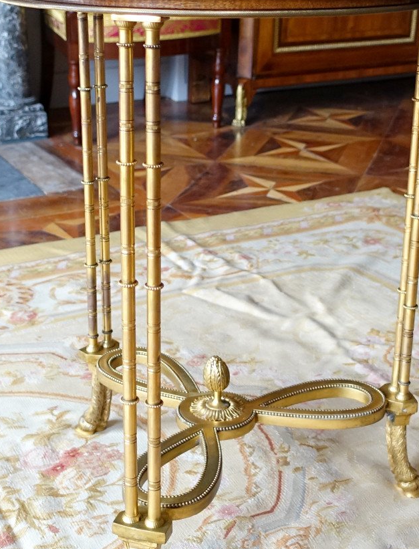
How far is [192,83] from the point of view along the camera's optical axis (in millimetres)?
3584

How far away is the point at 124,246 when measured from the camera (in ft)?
3.02

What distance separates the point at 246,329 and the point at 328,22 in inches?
74.6

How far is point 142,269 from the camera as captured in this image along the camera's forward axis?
205cm

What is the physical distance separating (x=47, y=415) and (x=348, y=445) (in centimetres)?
48

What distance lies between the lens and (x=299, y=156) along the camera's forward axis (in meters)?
2.97

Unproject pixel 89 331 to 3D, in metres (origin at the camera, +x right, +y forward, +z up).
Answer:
(-0.18, 1.37, -0.08)

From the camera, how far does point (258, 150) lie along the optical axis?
303cm

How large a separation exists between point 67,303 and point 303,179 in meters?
1.08

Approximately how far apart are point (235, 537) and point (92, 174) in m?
0.53

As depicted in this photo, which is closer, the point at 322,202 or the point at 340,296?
the point at 340,296

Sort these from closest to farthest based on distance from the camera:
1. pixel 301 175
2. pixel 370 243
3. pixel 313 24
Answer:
1. pixel 370 243
2. pixel 301 175
3. pixel 313 24

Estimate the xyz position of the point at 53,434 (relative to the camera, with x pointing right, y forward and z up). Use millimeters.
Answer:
(-241, 1414, -247)

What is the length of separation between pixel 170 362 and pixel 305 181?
4.85 ft

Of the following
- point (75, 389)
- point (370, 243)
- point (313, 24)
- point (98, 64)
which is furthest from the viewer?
point (313, 24)

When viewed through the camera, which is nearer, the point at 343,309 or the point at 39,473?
the point at 39,473

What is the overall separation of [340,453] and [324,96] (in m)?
2.62

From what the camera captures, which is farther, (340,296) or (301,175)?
(301,175)

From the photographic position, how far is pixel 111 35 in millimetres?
2821

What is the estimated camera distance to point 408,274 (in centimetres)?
121

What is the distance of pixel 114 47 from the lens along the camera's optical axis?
2.95m

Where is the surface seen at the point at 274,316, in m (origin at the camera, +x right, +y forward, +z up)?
(0.13, 1.84, -0.08)

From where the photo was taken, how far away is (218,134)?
3.20m
